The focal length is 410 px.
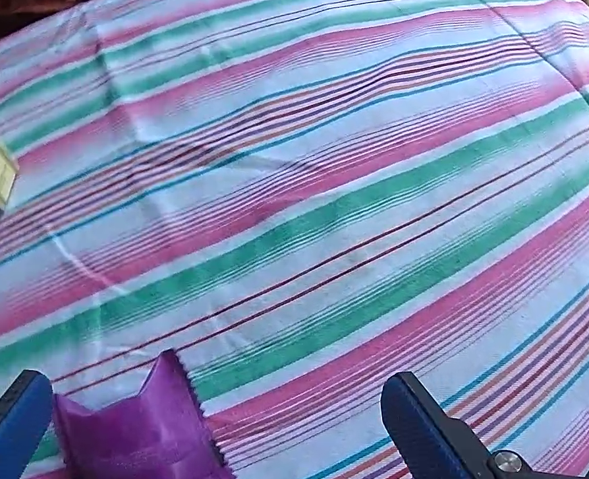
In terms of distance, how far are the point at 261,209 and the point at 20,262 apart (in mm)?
124

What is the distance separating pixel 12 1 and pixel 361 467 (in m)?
0.502

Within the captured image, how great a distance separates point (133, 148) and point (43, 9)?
0.252m

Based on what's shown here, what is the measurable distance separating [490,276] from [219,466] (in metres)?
0.143

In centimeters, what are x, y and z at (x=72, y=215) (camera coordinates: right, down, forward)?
(-11.1, -1.3, 18.1)

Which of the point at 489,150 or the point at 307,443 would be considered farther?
the point at 489,150

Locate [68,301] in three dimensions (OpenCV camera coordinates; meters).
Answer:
(-0.101, 0.028, 0.161)

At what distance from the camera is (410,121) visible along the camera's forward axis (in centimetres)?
21.8

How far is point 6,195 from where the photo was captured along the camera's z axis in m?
0.182

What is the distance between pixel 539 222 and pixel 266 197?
0.149 metres

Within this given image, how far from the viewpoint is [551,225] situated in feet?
0.632

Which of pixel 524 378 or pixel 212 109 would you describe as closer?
pixel 524 378

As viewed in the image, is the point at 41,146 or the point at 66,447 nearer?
the point at 66,447

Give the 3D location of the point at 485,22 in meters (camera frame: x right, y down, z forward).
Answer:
(0.171, -0.181, 0.282)

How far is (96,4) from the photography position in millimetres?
275

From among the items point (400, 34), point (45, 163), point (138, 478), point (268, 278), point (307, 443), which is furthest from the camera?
point (400, 34)

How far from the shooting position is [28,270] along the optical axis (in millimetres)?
166

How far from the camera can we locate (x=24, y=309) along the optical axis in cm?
15.7

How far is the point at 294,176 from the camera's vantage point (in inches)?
7.72

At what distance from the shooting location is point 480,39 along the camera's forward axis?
0.268 metres

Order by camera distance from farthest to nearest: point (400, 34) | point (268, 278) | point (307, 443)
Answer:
point (400, 34) > point (268, 278) > point (307, 443)

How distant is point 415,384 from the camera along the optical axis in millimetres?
102

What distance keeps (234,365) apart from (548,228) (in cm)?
17.8
